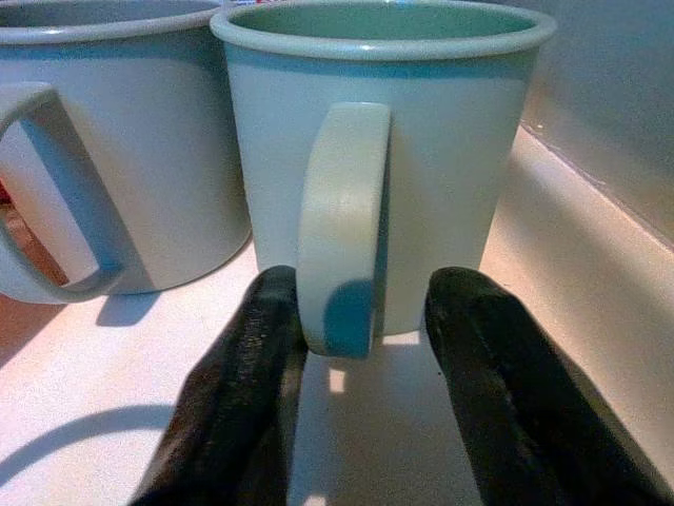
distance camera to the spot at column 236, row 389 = 6.2 cm
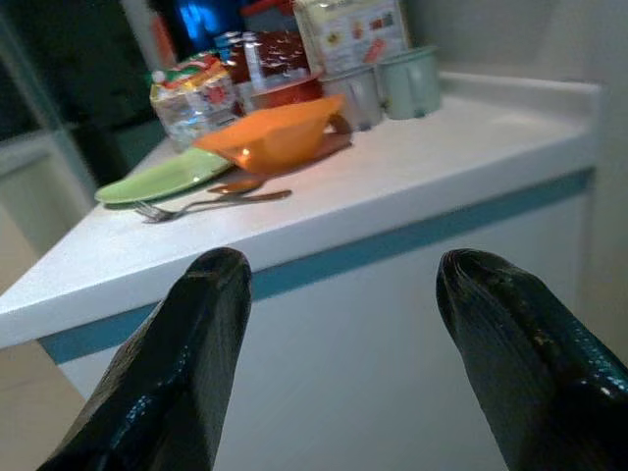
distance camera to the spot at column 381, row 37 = 60.9 cm
